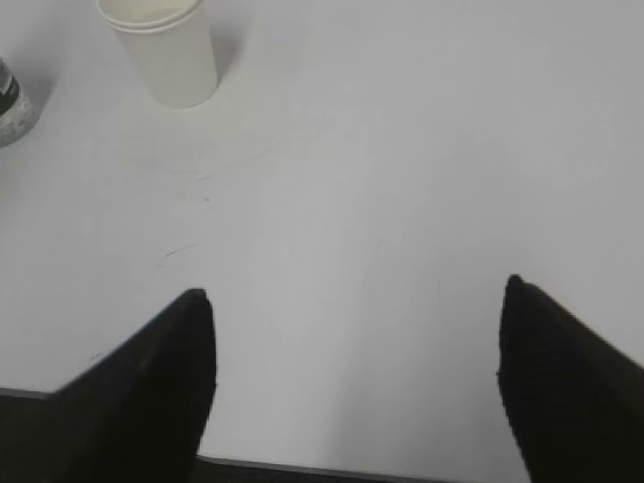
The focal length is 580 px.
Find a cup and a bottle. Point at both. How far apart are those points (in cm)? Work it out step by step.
Cup: pixel (149, 1), depth ~ 42.2 cm
Bottle: pixel (11, 115), depth ~ 42.5 cm
Gap across the image ~ 13.1 cm
Depth gap = 42.5 - 42.2 = 0.3 cm
Distance = sqrt(gap across the image**2 + depth gap**2) = sqrt(13.1**2 + 0.3**2) = 13.1 cm
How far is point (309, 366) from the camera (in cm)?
33.5
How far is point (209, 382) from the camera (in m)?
0.116
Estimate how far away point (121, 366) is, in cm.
8.7
